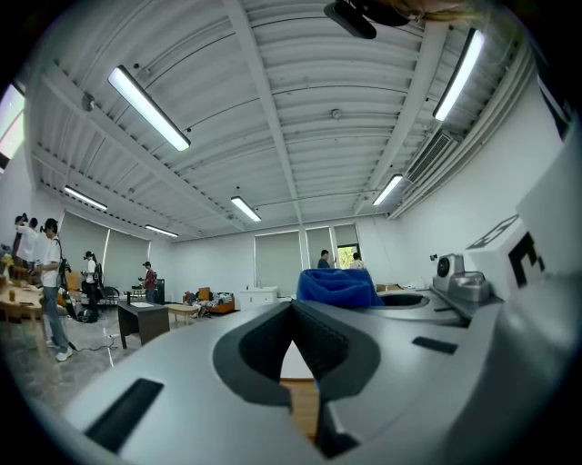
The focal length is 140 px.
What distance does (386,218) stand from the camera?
13.244 ft

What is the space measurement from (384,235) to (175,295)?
765.9cm

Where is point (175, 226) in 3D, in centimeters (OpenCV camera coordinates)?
(-357.8, -23.2, 359.3)

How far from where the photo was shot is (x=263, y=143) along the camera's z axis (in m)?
1.736

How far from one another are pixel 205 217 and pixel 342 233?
422.5 cm

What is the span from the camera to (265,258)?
4.354 metres

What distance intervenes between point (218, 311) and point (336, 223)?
4445mm

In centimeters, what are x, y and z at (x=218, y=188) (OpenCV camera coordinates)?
(-143.0, -91.5, 250.5)

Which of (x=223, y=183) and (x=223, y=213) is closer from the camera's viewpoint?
(x=223, y=183)

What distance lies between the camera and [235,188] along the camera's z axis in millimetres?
2596

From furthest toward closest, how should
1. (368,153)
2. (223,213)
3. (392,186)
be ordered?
1. (223,213)
2. (392,186)
3. (368,153)

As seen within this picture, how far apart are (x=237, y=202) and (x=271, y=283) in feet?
8.952

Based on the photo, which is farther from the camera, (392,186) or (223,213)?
(223,213)

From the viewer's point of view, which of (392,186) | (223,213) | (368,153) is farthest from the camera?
(223,213)

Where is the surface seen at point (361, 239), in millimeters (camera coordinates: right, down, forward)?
(2226, 168, 4020)

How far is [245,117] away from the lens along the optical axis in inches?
51.94

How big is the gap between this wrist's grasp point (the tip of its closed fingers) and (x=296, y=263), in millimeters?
4215

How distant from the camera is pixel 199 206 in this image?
3050 mm

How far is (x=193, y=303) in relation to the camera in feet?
11.039

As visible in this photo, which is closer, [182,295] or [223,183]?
[223,183]

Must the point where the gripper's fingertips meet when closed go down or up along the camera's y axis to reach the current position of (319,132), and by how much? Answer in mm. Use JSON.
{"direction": "up", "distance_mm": 1460}

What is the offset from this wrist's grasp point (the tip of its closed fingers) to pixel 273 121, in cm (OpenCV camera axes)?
(-19.5, -130.6, 115.8)

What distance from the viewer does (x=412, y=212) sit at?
3.218 m

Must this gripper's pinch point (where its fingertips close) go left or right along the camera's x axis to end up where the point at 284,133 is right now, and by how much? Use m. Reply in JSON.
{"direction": "left", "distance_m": 0.089}

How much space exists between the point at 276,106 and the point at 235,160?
1023mm

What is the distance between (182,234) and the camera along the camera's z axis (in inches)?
164.23

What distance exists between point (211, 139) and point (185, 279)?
15.978 ft
